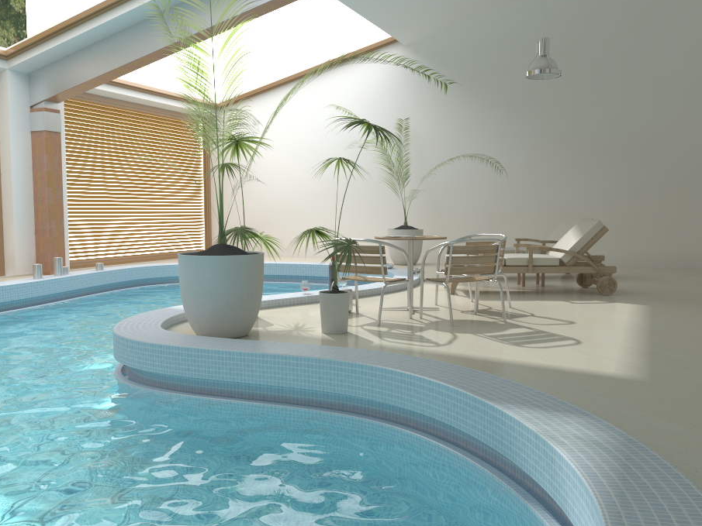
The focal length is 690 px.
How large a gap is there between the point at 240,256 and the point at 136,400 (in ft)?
4.16

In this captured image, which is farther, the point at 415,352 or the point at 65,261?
the point at 65,261

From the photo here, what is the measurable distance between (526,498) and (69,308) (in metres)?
7.27

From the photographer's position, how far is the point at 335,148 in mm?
13945

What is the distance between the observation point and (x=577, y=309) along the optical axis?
266 inches

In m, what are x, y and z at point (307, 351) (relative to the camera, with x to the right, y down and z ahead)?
(-0.28, 0.56, 4.37)

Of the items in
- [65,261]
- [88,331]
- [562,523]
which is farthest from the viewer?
[65,261]

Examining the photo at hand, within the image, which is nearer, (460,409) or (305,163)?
(460,409)

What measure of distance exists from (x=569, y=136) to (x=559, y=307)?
6165mm

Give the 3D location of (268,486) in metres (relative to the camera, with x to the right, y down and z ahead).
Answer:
(-0.37, 1.00, 3.06)

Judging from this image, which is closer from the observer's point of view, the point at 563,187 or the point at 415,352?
the point at 415,352

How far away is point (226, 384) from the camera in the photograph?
4.56 meters

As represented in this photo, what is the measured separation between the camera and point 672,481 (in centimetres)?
224

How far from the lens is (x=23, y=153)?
1042 cm

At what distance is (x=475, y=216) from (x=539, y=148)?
1.68m

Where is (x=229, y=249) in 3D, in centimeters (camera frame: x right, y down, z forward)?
(-93, -10, 523)

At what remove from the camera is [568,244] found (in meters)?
8.05

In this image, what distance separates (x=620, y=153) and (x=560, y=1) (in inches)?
113

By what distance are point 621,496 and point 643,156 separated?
10.7m

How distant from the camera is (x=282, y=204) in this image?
572 inches

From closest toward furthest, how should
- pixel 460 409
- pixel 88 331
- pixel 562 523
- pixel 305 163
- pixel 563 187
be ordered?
pixel 562 523, pixel 460 409, pixel 88 331, pixel 563 187, pixel 305 163

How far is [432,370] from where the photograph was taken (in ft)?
12.5

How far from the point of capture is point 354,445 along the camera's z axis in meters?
3.60
